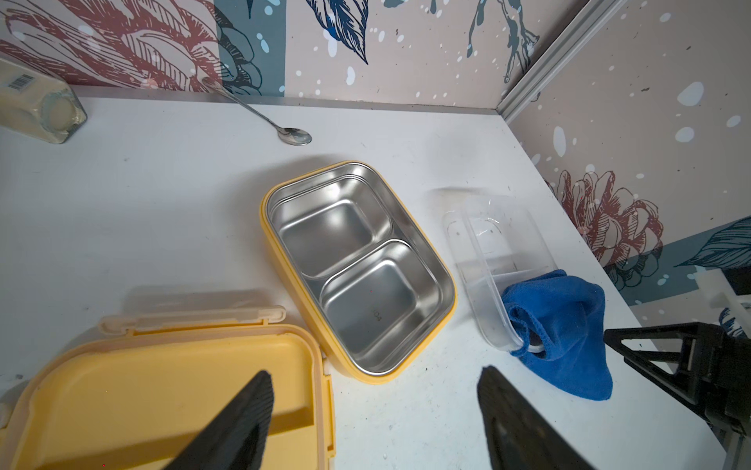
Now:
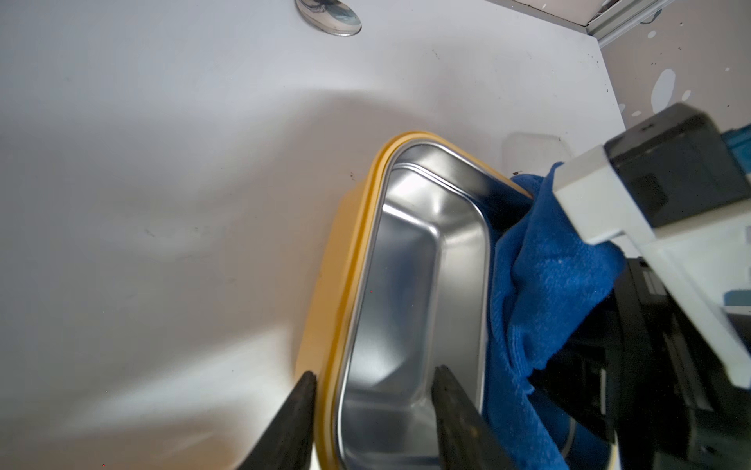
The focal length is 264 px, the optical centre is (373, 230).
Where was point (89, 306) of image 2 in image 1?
[179, 267]
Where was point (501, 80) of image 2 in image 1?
[412, 152]
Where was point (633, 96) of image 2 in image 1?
[541, 147]
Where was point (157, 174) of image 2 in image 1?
[209, 214]
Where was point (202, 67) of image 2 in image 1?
[230, 169]
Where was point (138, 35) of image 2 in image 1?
[204, 160]
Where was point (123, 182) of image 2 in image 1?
[195, 218]
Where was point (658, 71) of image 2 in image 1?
[552, 129]
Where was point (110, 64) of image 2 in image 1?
[192, 172]
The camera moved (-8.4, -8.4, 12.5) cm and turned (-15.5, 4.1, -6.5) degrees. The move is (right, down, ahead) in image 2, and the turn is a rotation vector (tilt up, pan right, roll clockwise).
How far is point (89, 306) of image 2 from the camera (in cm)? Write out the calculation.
Same point in image 1: (179, 267)
Lens distortion: small
Corrected for the turn = (179, 267) rotated by (15.5, -4.1, 6.5) degrees = (147, 170)
Shift in y = 170 − 306 = -136 px
Pixels from centre = 170 − 230 = -60 px
Depth = (focal length × move down − pixels from centre × move ahead) ÷ shift = (264 × (-8.4) − (-60) × 12.5) ÷ (-136) = (-2217.6 − (-750)) ÷ (-136) = -1467.6 ÷ (-136) = 10.8 cm
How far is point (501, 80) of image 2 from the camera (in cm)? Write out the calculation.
Same point in image 1: (412, 152)
Lens distortion: small, but non-square pixels can throw off triangulation
Depth ≈ 29.1 cm
